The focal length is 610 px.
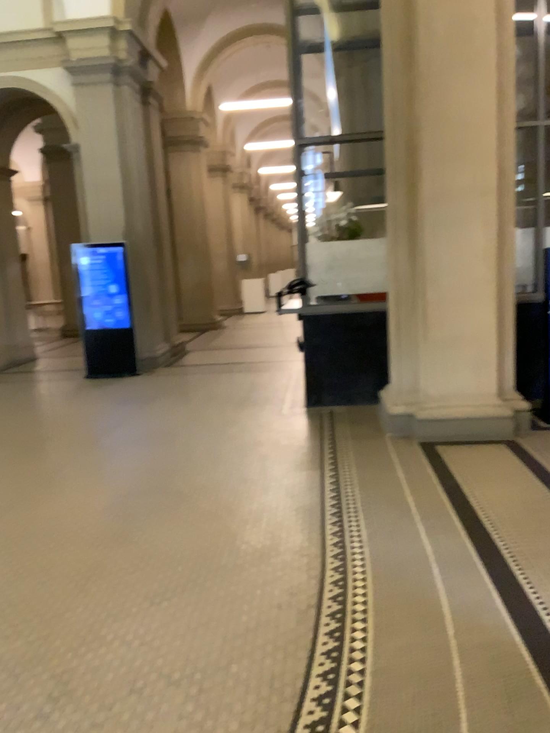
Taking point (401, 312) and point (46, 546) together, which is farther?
point (401, 312)

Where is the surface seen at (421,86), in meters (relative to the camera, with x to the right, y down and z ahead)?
(1.05, -2.02, 4.45)

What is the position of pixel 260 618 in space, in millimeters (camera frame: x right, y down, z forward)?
(-62, 1017, 2457)

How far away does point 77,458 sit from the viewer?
15.3 feet

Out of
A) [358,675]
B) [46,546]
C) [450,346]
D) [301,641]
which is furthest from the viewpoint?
[450,346]

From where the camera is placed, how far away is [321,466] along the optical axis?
13.7 ft

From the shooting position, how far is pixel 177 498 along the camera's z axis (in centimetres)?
378

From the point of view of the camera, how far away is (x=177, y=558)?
3.00 meters

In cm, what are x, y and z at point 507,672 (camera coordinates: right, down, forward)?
(78, 104, 208)

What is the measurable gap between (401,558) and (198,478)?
5.47 feet

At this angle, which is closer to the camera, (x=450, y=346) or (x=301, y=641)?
(x=301, y=641)

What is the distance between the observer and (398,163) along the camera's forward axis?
15.2 ft

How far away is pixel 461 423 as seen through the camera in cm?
466

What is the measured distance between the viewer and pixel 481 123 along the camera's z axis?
4391mm

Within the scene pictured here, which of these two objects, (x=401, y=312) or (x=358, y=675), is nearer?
(x=358, y=675)

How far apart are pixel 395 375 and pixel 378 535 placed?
76.3 inches

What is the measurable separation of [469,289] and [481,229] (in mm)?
445

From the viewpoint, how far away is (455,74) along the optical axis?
4.38m

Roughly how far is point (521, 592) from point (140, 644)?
1540 mm

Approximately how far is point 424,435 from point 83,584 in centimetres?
279

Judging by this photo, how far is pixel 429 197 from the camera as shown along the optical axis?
4508 mm

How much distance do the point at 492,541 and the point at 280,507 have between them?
3.84ft

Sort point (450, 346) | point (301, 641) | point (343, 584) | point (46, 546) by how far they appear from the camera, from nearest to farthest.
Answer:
point (301, 641), point (343, 584), point (46, 546), point (450, 346)
